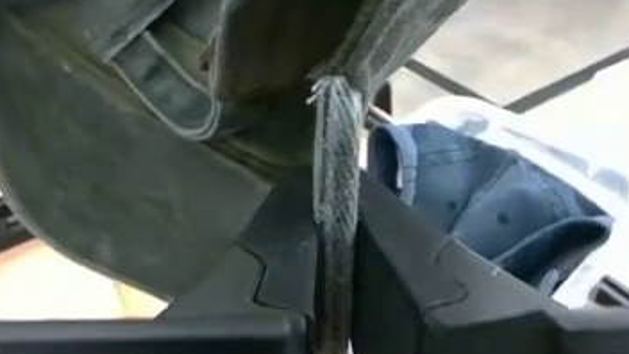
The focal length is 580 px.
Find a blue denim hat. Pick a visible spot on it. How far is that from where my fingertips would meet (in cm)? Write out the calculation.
Where the fingertips would meet: pixel (337, 198), depth ~ 10.9 cm
Blue denim hat: pixel (490, 199), depth ~ 42.7 cm
Forward = object depth - fingertip depth = 42.7 - 10.9 = 31.8 cm
Right of the fingertips ~ 14.4 cm
Down from the fingertips ~ 5.5 cm
Total distance = sqrt(forward**2 + right**2 + down**2) = sqrt(31.8**2 + 14.4**2 + 5.5**2) = 35.3 cm
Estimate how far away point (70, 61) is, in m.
0.17
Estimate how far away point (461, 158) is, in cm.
46.1
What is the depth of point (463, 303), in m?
0.06
